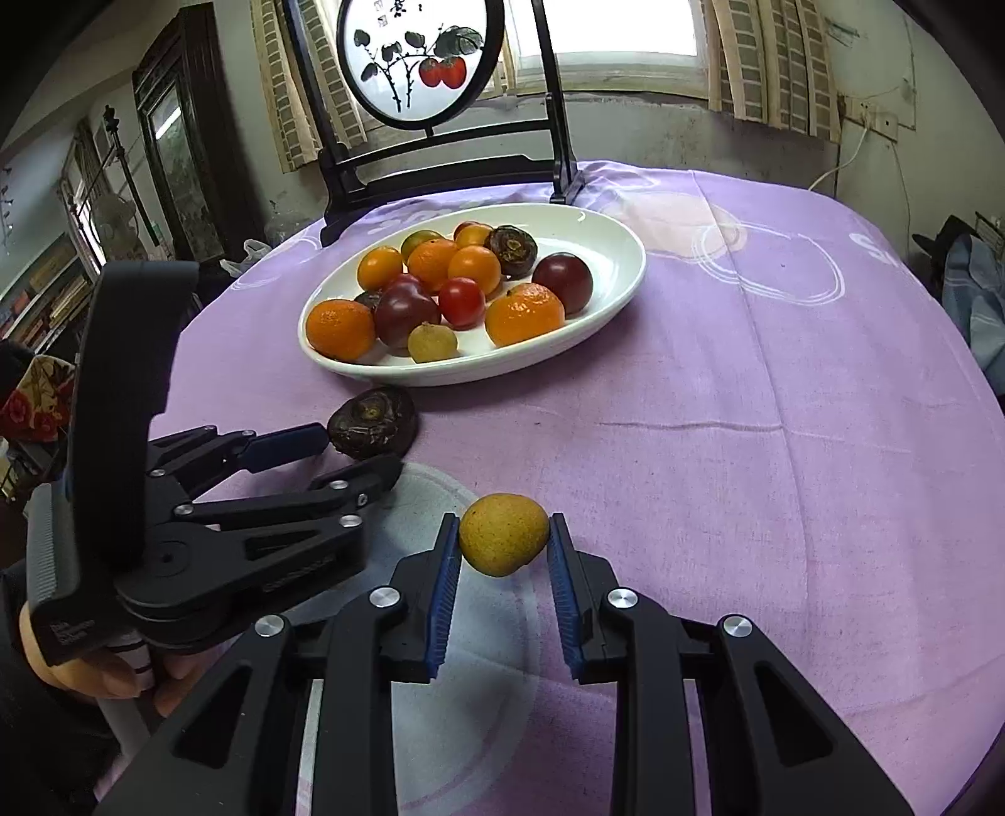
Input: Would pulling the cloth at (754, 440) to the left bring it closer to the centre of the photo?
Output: yes
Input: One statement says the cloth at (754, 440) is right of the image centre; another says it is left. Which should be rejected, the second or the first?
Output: the second
